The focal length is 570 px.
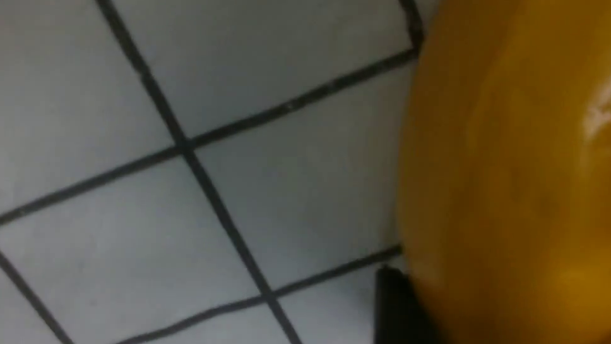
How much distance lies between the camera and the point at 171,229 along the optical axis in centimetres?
12.0

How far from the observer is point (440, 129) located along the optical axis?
8.7cm

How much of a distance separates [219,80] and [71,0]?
29 mm

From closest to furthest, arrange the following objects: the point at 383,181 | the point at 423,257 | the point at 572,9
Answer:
the point at 572,9 < the point at 423,257 < the point at 383,181

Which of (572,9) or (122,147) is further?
(122,147)

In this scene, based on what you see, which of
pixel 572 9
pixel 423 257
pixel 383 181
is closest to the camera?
pixel 572 9

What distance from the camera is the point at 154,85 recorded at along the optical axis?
0.107m

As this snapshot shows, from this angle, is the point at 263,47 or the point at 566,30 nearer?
the point at 566,30

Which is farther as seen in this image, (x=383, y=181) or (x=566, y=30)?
(x=383, y=181)

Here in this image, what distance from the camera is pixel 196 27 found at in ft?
0.335

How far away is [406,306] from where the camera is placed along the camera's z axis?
0.097m

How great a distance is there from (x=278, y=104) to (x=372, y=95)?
1.8cm

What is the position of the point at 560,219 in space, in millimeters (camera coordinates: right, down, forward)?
(36, 7, 82)

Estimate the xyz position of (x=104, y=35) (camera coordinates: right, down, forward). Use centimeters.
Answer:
(-3.6, -2.5, 10.3)

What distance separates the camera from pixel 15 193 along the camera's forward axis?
0.381 ft

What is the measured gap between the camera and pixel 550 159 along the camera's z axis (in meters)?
0.080

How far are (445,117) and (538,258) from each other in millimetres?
25

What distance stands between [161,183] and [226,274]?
25mm

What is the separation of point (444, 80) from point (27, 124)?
78 mm

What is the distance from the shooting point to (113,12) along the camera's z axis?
0.332 feet

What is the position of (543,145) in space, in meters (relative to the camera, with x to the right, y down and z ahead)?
(0.033, -0.004, 0.079)

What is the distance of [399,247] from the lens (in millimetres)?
122
